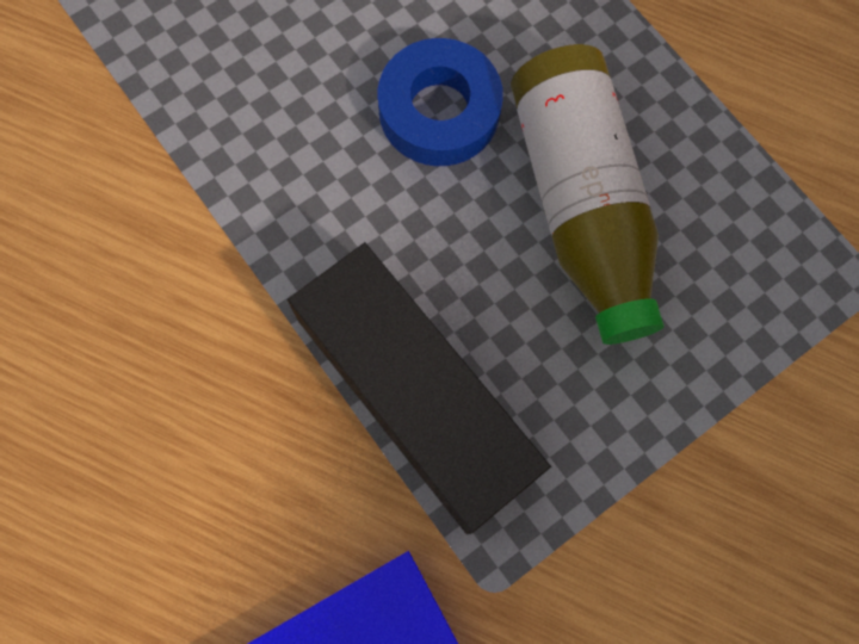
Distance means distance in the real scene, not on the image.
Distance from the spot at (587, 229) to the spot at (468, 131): 9cm
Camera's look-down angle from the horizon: 75 degrees
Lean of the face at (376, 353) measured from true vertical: 90 degrees
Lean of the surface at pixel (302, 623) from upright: 90 degrees
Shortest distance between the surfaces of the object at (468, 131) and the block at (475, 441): 7cm
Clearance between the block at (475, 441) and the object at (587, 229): 6cm
